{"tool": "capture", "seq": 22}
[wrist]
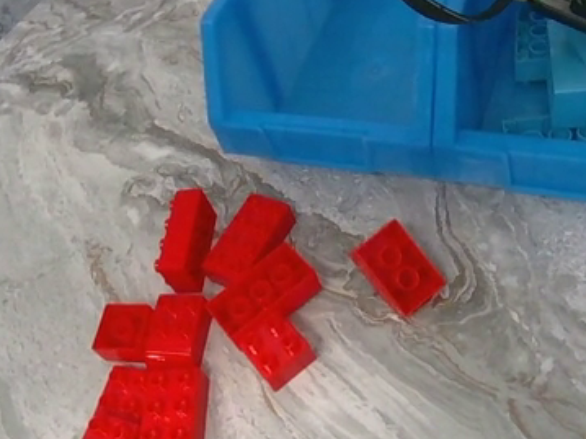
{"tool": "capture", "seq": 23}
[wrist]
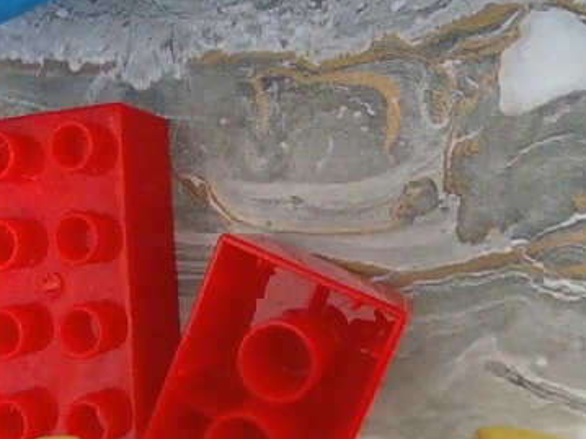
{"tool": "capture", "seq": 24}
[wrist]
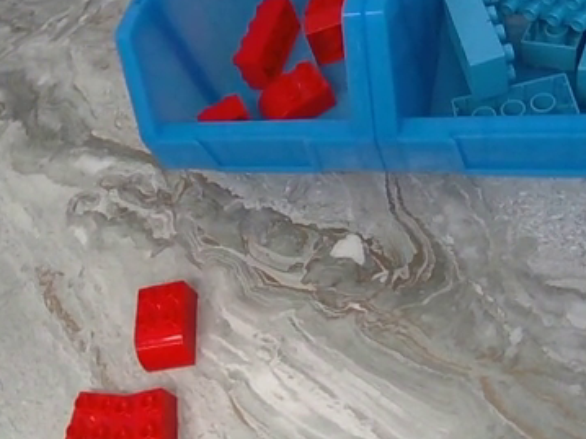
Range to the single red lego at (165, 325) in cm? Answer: 36.8
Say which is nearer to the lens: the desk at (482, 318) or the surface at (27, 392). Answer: desk at (482, 318)
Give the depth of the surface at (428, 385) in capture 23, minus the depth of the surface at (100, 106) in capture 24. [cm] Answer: -40.7
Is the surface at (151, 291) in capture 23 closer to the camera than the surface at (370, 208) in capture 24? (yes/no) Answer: Yes.
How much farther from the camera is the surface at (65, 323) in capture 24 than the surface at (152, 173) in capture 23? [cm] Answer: 29.6
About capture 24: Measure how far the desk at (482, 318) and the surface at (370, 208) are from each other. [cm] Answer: 9.6
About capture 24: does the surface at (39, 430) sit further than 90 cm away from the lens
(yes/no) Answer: No.
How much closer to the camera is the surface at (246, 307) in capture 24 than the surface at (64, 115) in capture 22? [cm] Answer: 19.3
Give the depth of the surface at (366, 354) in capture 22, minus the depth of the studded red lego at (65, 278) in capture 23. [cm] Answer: 25.1
